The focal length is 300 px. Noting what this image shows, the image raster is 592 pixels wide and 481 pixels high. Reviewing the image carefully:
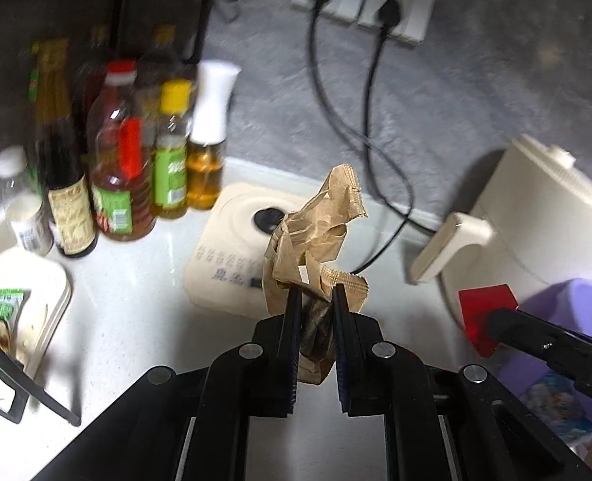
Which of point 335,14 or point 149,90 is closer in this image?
point 149,90

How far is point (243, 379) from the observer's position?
0.073 meters

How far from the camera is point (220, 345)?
0.920 ft

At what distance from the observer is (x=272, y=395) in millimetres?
69

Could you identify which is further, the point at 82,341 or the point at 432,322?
the point at 432,322

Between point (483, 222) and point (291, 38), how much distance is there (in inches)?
13.83

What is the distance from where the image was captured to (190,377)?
0.249 ft

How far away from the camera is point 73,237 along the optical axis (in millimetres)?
278

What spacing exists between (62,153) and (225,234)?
0.219 m

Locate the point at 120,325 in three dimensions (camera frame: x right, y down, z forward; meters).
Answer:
(-0.182, 0.090, 0.262)

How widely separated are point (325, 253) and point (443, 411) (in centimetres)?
9.7

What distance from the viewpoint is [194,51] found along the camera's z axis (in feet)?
1.104

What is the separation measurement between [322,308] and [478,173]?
43.6 centimetres

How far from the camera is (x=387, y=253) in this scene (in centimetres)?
45.7

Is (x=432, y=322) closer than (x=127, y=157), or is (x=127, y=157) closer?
(x=127, y=157)

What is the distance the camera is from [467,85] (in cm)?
33.6

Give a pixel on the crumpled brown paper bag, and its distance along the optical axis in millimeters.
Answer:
(314, 243), 144 millimeters

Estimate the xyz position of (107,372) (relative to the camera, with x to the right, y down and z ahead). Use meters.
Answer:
(-0.177, 0.127, 0.220)
